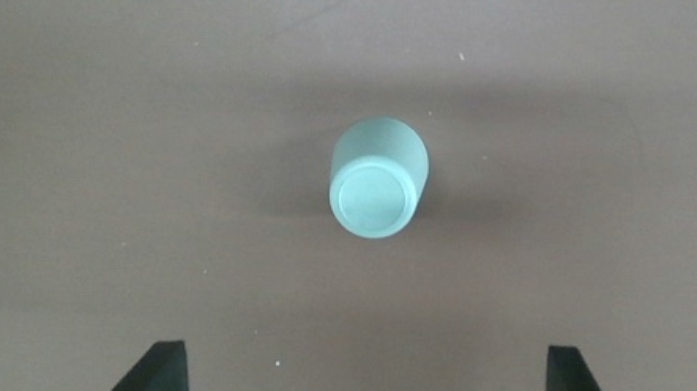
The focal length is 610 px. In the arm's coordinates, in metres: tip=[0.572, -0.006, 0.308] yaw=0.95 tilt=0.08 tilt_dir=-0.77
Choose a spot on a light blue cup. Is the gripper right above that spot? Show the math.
Light blue cup: pixel (380, 158)
Spot straight below the gripper: (398, 157)
Offset right in the image ~ -0.011 m
Offset up in the image ~ 0.001 m
Image right, in the arm's axes = (cos(yaw), sin(yaw)) = (cos(0.95), sin(0.95)) = (0.582, 0.813)
Image up, in the arm's axes = (-sin(yaw), cos(yaw)) = (-0.813, 0.582)
Move = offset right * image right + offset up * image up = -0.011 * (0.582, 0.813) + 0.001 * (-0.813, 0.582) = (-0.007, -0.008) m
Target = tip + move = (0.572, -0.006) + (-0.007, -0.008) = (0.565, -0.014) m
Length of the move = sqrt((-0.007)**2 + (-0.008)**2) = 0.011 m
Lined up (within 0.02 m)? 0.011 < 0.02, so yes
